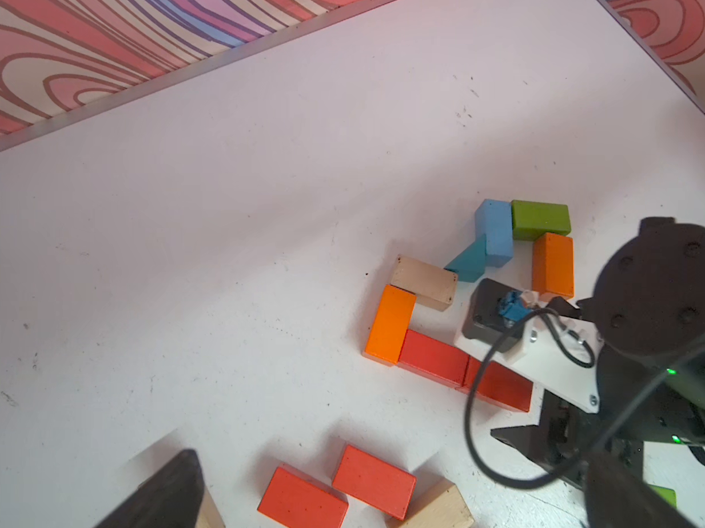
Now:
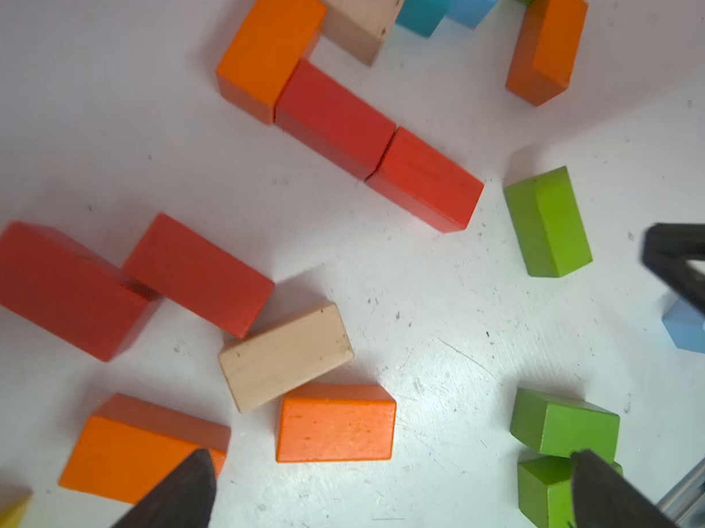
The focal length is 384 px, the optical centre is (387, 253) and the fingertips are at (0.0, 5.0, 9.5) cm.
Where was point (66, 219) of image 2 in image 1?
[289, 455]
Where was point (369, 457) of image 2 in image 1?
out of view
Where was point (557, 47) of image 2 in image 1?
[559, 273]
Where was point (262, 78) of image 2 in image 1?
[389, 346]
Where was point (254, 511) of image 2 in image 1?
out of view
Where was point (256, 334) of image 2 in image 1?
[411, 515]
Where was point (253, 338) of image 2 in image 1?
[410, 518]
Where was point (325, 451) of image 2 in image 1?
out of view
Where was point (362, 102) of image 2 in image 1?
[447, 345]
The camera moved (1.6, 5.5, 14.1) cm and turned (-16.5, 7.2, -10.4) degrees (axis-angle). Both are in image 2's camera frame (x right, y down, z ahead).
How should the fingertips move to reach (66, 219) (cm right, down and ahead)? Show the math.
Match in image 1: (289, 455)
Lens distortion: small
Without the rotation = (289, 455) rotated by (16.5, -7.2, 10.4) degrees = (224, 312)
Disparity in x = 224 − 66 = 158 px
Pixels from centre = 224 − 387 = -163 px
Depth = (focal length × move right − pixels from centre × move ahead) ÷ disparity = (384 × 1.6 − (-163) × 14.1) ÷ 158 = (614.4 − (-2298.3)) ÷ 158 = 2912.7 ÷ 158 = 18.4 cm
Right of the camera ≈ -15.5 cm
Down from the camera ≈ -1.5 cm
Offset = (right, down, depth) − fingertips = (-15.5, -1.5, 18.4) − (0.0, 5.0, 9.5) = (-15.5, -6.5, 8.9) cm
Between the fingers? no
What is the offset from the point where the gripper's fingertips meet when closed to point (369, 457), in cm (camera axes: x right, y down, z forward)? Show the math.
Match in image 1: out of view, so can't triangulate
Estimated depth ≈ 19.6 cm
Right of the camera ≈ -0.9 cm
Down from the camera ≈ 9.8 cm
Offset = (right, down, depth) − fingertips = (-0.9, 9.8, 19.6) − (0.0, 5.0, 9.5) = (-0.9, 4.8, 10.1) cm
Between the fingers? no
